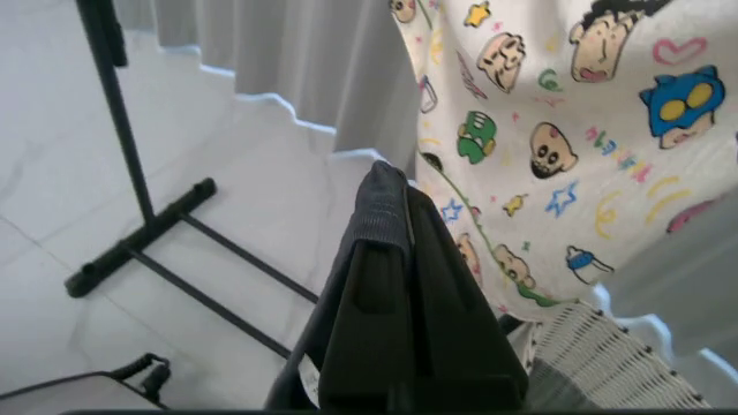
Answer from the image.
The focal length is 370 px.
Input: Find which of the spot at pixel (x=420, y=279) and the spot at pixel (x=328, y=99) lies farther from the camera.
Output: The spot at pixel (x=328, y=99)
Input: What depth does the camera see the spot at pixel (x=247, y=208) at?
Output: Approx. 101.8 centimetres
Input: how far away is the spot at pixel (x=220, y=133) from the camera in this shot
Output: Approx. 117.3 centimetres
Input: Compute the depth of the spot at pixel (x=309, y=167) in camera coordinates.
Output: Approx. 117.4 centimetres
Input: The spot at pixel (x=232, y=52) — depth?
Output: Approx. 129.6 centimetres
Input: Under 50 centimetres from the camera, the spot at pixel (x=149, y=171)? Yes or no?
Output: No
